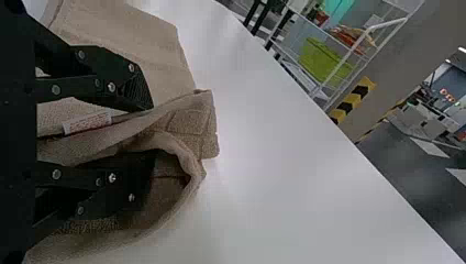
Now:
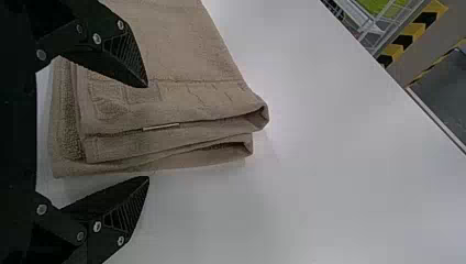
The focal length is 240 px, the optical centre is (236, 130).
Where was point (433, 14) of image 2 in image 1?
[365, 88]
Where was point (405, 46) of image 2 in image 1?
[346, 112]
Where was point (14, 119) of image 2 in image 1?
on the gripper
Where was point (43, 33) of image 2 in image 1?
on the gripper
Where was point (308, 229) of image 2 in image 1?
[254, 228]
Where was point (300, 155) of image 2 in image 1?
[250, 167]
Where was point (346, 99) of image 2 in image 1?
[293, 131]
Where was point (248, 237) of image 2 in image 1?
[194, 228]
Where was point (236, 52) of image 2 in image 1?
[197, 80]
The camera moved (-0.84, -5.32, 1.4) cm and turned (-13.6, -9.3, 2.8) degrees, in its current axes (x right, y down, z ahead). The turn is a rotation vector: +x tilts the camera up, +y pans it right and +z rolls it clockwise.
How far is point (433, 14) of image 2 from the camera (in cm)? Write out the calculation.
Same point in image 1: (365, 88)
Lens distortion: small
With the camera's turn undone = (365, 88) rotated by (13.6, 9.3, -2.8) degrees = (431, 7)
Shift in y = 7 - 14 = -7 px, too small to triangulate
Estimated depth ≈ 170.9 cm
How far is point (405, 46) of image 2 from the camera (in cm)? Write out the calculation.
Same point in image 1: (346, 112)
Lens distortion: small
With the camera's turn undone = (346, 112) rotated by (13.6, 9.3, -2.8) degrees = (403, 40)
Shift in y = 40 - 46 = -6 px, too small to triangulate
Estimated depth ≈ 190.8 cm
